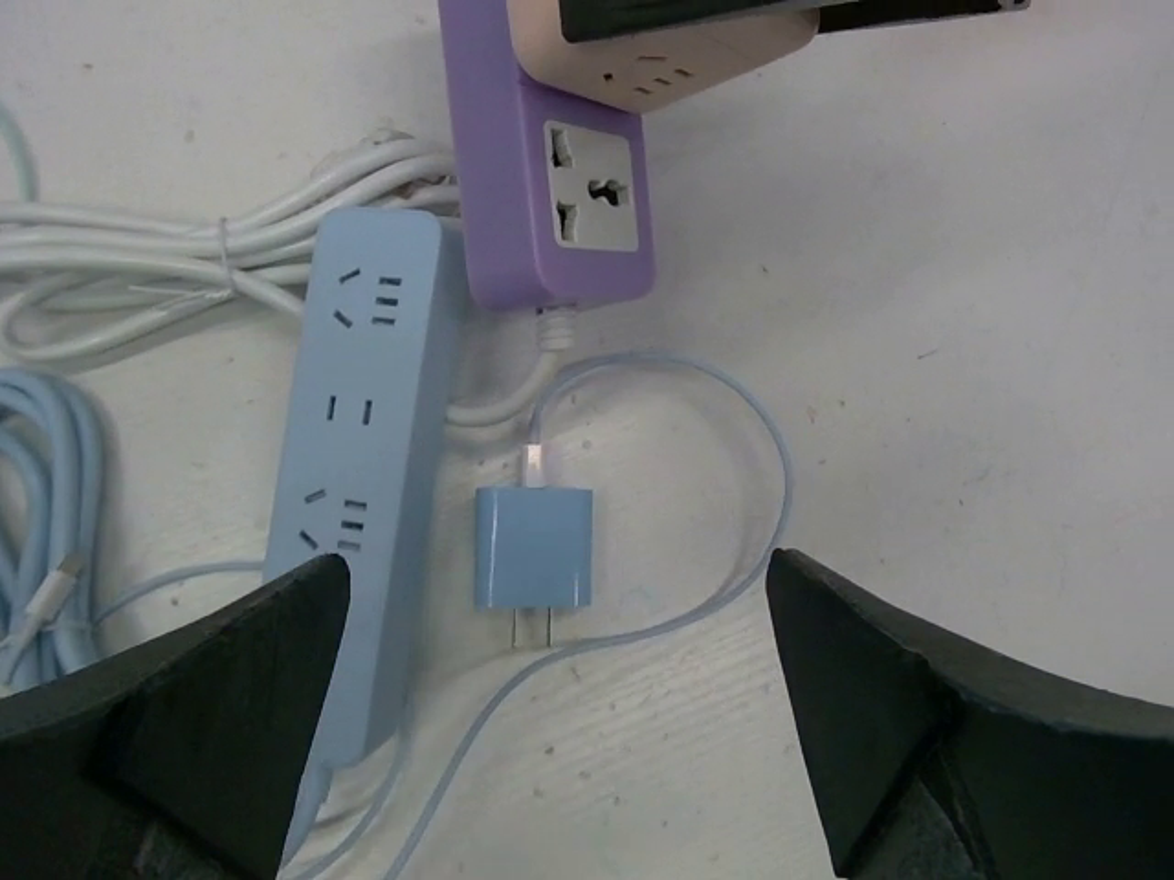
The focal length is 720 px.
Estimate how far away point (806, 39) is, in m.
0.172
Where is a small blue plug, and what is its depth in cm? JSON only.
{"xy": [534, 550], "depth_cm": 24.8}
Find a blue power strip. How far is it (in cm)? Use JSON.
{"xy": [358, 495], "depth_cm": 23.0}
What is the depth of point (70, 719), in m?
0.075
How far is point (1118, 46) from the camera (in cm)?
36.0
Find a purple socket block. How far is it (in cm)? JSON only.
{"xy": [551, 175], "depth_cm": 18.7}
